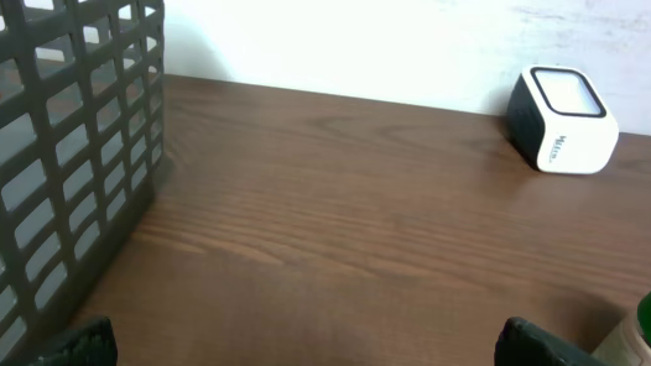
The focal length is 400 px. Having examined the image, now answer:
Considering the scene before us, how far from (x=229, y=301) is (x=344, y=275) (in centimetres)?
8.9

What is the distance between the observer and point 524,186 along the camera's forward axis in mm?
442

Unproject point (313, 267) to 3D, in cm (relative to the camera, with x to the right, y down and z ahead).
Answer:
(-1.0, 6.6, 30.9)

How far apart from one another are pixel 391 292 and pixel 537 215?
19.3 cm

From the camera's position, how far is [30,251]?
0.174 meters

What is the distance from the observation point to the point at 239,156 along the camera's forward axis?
1.396 ft

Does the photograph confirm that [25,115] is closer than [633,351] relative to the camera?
Yes

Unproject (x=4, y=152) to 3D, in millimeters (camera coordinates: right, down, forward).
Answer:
(-130, -12, 154)

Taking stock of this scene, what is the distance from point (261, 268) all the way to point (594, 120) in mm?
391

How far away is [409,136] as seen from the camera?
50.7 cm

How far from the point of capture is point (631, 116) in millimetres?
581

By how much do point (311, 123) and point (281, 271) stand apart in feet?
0.815

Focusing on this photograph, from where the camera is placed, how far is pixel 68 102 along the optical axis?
0.188 metres

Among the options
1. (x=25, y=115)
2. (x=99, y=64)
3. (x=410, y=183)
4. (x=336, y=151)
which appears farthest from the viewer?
(x=336, y=151)

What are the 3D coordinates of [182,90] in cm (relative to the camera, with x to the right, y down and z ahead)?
(-19.6, -12.6, 54.3)

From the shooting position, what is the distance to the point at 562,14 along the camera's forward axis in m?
0.514

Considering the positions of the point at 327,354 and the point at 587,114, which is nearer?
the point at 327,354

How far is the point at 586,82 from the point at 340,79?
0.981ft

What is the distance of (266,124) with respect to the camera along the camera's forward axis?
48.9 cm

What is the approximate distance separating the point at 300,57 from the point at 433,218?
0.307 meters

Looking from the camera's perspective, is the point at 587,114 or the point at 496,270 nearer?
the point at 496,270

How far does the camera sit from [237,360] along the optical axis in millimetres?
238

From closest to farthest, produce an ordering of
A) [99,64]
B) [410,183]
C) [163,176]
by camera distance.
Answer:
[99,64] → [163,176] → [410,183]
